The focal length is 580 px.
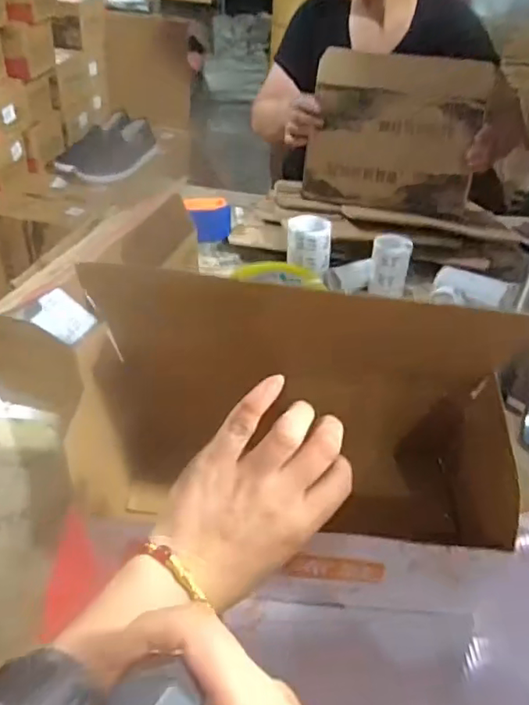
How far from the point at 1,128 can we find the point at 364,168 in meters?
0.830

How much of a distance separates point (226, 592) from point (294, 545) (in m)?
0.042

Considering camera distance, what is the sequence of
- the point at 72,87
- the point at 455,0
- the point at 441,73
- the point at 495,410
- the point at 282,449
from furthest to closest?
1. the point at 72,87
2. the point at 455,0
3. the point at 441,73
4. the point at 495,410
5. the point at 282,449

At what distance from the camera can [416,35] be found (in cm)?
137.6

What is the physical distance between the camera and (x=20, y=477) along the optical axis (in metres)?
0.599

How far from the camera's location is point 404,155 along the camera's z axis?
41.91 inches

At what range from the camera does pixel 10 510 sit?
0.567 metres

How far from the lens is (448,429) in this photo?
0.498m

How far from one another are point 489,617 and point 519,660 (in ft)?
0.107

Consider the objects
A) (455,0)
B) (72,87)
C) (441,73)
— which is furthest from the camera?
(72,87)

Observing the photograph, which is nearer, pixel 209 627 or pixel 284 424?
pixel 209 627

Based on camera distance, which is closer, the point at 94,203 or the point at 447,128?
the point at 447,128

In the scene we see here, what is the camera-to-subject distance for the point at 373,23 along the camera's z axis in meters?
1.277

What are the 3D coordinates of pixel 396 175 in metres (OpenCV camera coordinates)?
(0.250, -0.334, 1.083)

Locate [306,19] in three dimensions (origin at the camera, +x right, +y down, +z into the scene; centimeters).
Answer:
(9.8, -76.8, 132.4)

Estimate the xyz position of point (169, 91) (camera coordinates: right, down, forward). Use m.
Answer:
(-0.299, -0.820, 1.799)

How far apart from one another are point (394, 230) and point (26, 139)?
0.971m

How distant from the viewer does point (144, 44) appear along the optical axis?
170.5 cm

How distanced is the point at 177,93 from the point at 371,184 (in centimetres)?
98.8

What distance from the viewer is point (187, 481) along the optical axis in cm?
30.5

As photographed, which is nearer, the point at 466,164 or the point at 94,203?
the point at 466,164

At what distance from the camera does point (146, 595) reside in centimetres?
28.1

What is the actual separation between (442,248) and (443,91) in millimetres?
275
